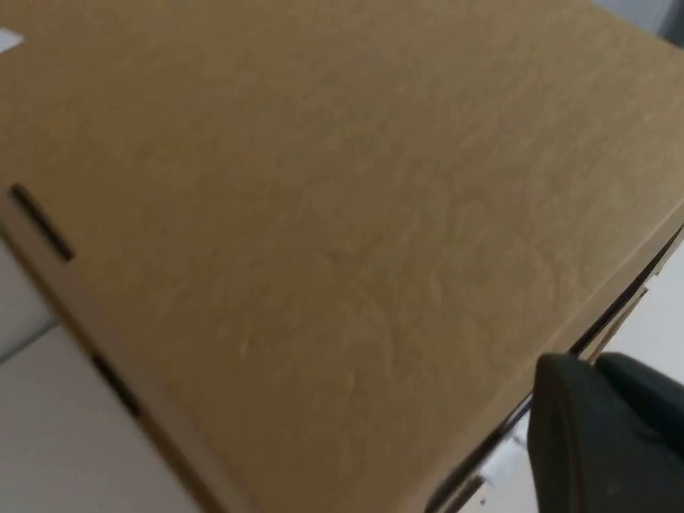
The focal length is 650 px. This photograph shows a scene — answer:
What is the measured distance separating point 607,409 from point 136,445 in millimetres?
444

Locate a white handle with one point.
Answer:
(499, 461)

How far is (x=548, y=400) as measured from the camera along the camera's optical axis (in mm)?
107

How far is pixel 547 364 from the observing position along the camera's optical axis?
0.11 meters

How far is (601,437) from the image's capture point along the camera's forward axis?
0.283 ft

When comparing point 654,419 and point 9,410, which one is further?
point 9,410

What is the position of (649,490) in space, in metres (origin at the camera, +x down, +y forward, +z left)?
(0.026, 0.074, -0.034)

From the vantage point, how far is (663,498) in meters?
0.07

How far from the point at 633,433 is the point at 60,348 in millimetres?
507

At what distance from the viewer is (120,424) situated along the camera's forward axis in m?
0.49

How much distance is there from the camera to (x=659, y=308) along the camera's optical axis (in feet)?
1.88

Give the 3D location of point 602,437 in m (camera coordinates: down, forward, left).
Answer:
(0.023, 0.086, -0.034)

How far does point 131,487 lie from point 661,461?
449mm

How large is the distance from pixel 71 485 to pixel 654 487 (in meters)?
0.47

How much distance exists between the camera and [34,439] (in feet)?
1.57

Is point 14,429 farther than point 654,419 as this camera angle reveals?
Yes

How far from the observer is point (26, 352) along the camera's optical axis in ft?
1.72
